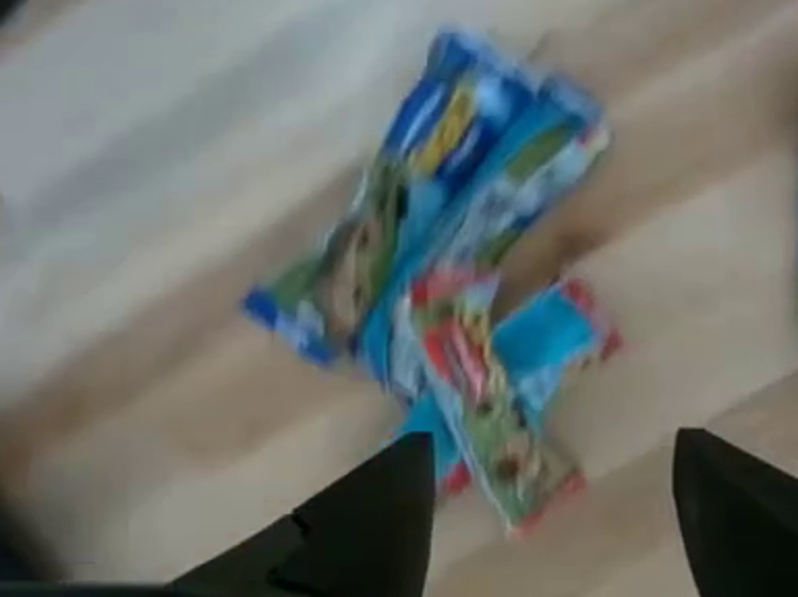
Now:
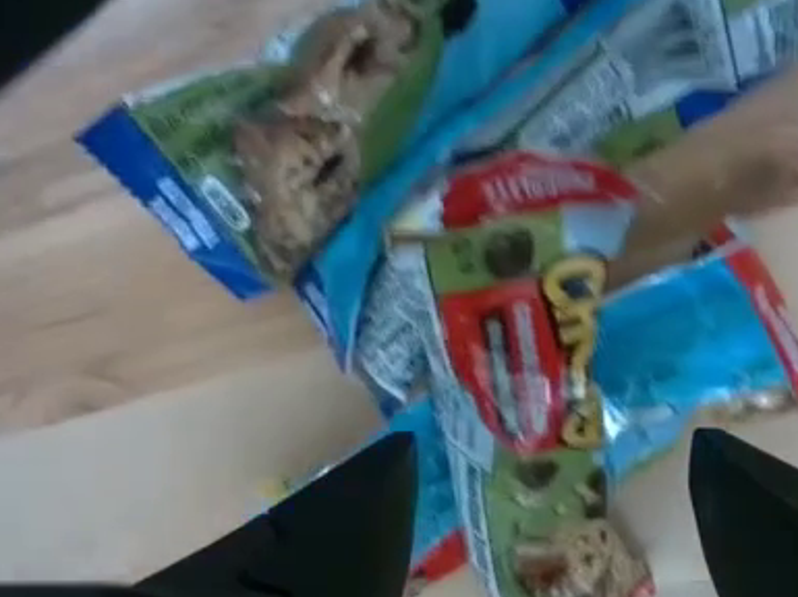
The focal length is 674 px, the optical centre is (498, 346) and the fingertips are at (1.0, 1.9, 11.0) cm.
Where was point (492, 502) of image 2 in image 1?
[470, 433]
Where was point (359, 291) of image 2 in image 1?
[384, 345]
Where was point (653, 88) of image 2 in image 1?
[498, 221]
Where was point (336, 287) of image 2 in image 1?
[373, 346]
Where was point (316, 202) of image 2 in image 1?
[354, 310]
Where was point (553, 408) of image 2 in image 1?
[482, 378]
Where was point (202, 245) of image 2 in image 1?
[301, 346]
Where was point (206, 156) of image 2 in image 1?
[301, 299]
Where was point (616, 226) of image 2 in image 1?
[486, 290]
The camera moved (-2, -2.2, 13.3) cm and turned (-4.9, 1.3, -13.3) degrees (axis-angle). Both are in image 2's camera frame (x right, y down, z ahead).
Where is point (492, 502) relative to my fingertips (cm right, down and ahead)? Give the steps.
Match in image 1: (470, 433)
Lens distortion: small
With the camera's turn undone = (470, 433) rotated by (4.9, -1.3, 13.3) degrees = (443, 365)
Disparity in y = 365 − 502 = -137 px
Pixels from centre = 365 − 346 = 19 px
Depth = (focal length × move down − pixels from centre × move ahead) / disparity = (674 × (-2.2) − 19 × 13.3) / (-137) = (-1482.8 − 252.7) / (-137) = -1735.5 / (-137) = 12.7 cm
Right of the camera = (x − centre x) × depth / focal length = (492 − 498) × 12.7 / 674 = -0.1 cm
Down from the camera = (y − centre y) × depth / focal length = (502 − 346) × 12.7 / 674 = 2.9 cm
Offset = (right, down, depth) − fingertips = (-0.1, 2.9, 12.7) − (1.0, 1.9, 11.0) = (-1.1, 1.0, 1.7) cm
Between the fingers? maybe
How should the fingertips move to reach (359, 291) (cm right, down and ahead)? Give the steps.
Match in image 1: (384, 345)
Lens distortion: small, but the shift is too small to rely on once the turn is undone
Depth ≈ 12.9 cm
Right of the camera = (x − centre x) × depth / focal length = (359 − 498) × 12.9 / 674 = -2.7 cm
Down from the camera = (y − centre y) × depth / focal length = (291 − 346) × 12.9 / 674 = -1.1 cm
Offset = (right, down, depth) − fingertips = (-2.7, -1.1, 12.9) − (1.0, 1.9, 11.0) = (-3.7, -3.0, 1.9) cm
Between the fingers? no
